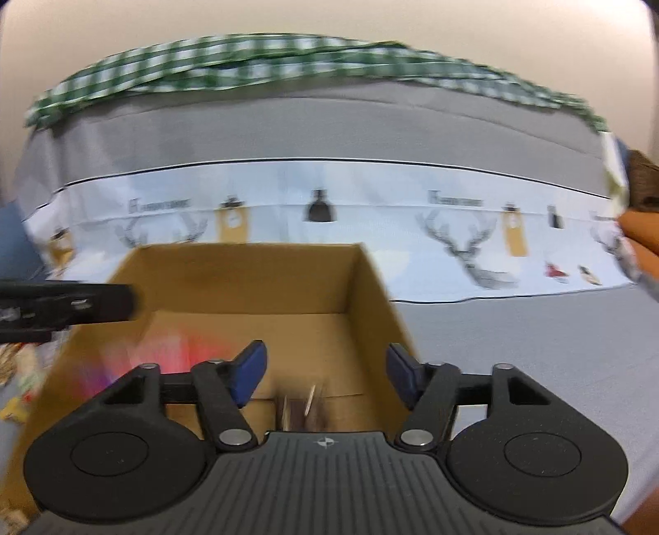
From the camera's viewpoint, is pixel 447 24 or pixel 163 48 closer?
pixel 163 48

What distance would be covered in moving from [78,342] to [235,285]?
0.20 metres

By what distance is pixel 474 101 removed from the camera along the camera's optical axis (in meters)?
0.56

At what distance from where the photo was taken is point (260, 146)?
0.54 meters

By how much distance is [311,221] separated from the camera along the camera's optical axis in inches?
22.65

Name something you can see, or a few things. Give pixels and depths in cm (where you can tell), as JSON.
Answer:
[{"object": "brown packet", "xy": [301, 408], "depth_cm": 27.5}, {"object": "blurred red packet", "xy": [165, 354]}]

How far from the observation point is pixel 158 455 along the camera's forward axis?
4.6 cm

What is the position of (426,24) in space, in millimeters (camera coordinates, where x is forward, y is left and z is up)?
(567, -257, 655)

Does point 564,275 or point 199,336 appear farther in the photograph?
point 564,275

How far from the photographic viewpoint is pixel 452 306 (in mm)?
475

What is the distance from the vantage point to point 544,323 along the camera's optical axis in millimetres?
438

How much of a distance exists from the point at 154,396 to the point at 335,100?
596 millimetres

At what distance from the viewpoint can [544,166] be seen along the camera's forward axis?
628 millimetres

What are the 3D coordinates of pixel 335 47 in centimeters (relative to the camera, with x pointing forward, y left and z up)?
(49.4, -1.8, 45.8)

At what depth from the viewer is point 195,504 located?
0.04 metres

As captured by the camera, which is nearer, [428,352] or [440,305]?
[428,352]

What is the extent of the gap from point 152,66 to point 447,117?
628 mm

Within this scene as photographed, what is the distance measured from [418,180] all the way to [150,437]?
2.066 ft
